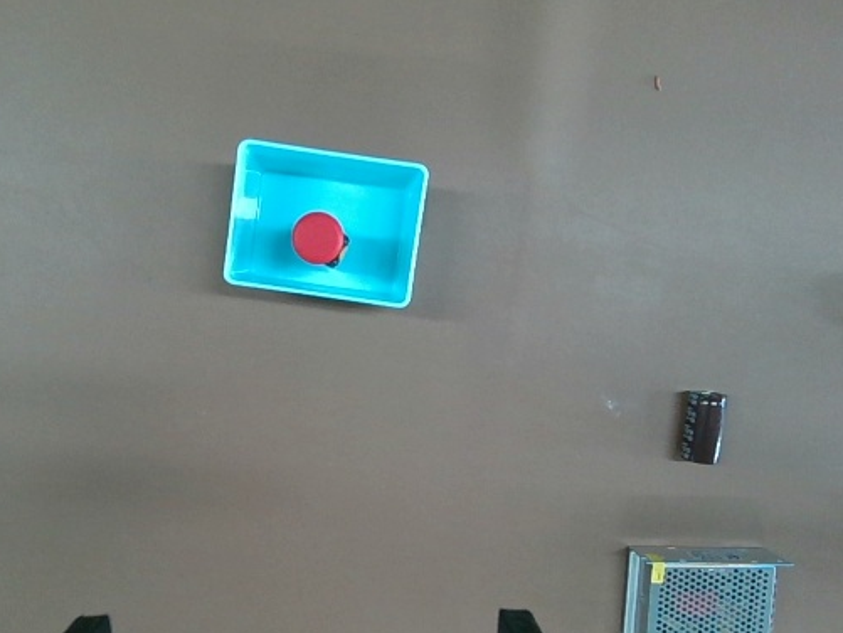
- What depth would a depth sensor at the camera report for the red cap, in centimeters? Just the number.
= 48.8
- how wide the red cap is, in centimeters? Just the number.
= 3.8
